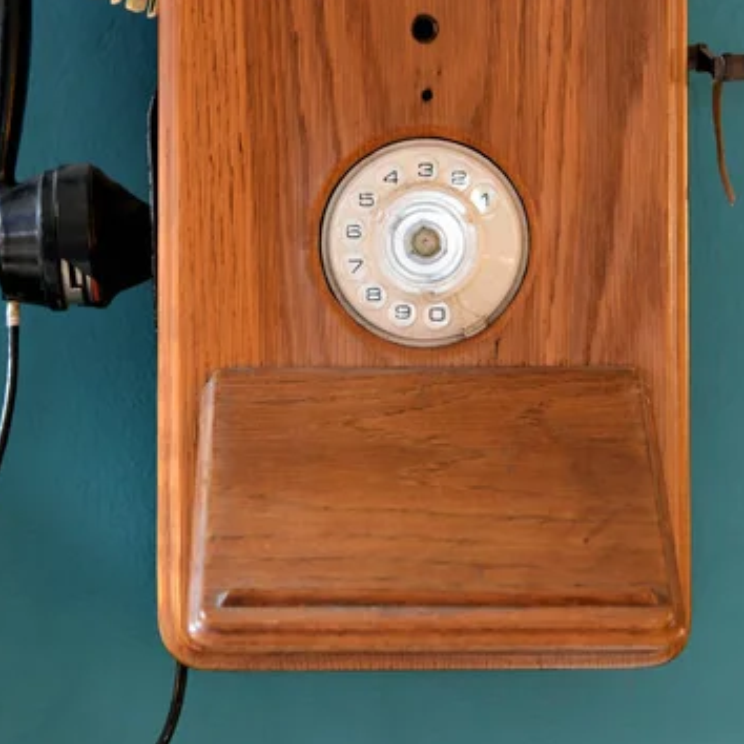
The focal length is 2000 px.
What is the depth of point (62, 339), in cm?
93.4
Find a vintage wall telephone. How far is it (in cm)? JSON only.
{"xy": [381, 198], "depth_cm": 78.4}
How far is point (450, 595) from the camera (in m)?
0.738
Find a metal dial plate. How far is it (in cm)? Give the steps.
Pixel: (425, 242)
Edges: (322, 261), (526, 221)
Size in pixels = √((526 - 322)² + (261 - 221)²) = 208 px
Physical size ≈ 8.1 cm
Depth = focal length · physical size / size in pixels = 2000 · 8.1 / 208 = 77.9 cm
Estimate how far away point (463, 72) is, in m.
0.785
